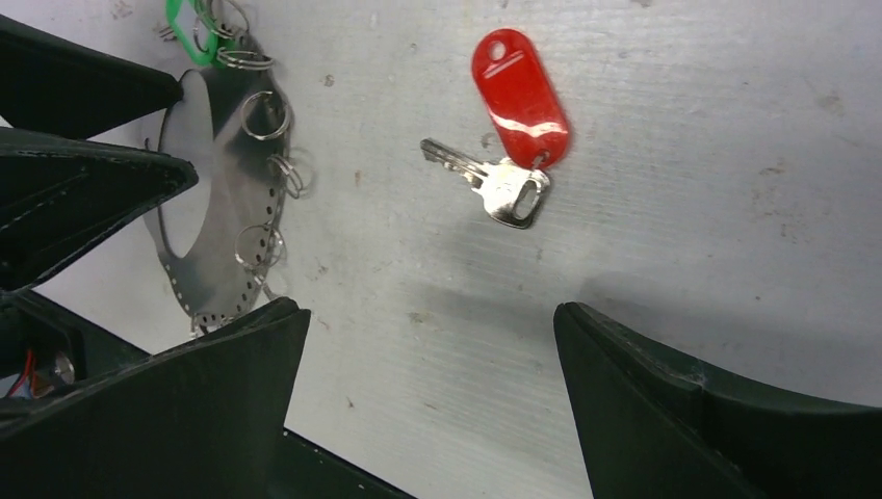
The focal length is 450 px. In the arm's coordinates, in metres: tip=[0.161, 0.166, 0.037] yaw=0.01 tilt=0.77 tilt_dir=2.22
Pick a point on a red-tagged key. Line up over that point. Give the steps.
Red-tagged key: at (516, 88)
Spot straight below the gripper: (475, 273)
Error right in the image ≈ 0.016 m
Error up in the image ≈ 0.069 m
Image right, in the arm's axes = (cos(yaw), sin(yaw)) = (cos(0.01), sin(0.01)) = (1.000, 0.010)
Image up, in the arm's axes = (-sin(yaw), cos(yaw)) = (-0.010, 1.000)
Move = error right × image right + error up × image up = 0.016 × (1.000, 0.010) + 0.069 × (-0.010, 1.000) = (0.015, 0.069) m
New position = tip + move = (0.161, 0.166) + (0.015, 0.069) = (0.176, 0.235) m
Distance to move = √(0.015² + 0.069²) = 0.071 m
Lined up before moving (within 0.02 m)? 0.071 ≥ 0.02, so no
